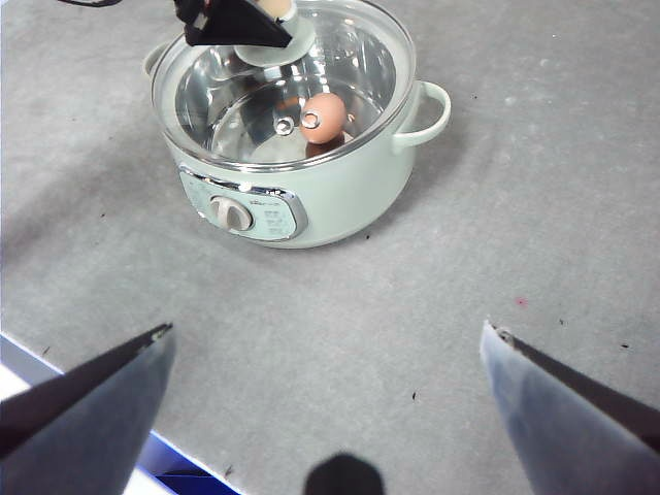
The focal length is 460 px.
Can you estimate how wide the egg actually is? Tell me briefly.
I'd say 4.8 centimetres.
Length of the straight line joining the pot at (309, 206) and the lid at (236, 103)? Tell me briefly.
Close to 17.1 centimetres.
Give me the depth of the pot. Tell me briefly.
Roughly 39.7 centimetres from the viewpoint.
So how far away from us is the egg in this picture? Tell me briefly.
It's 43.1 centimetres away.
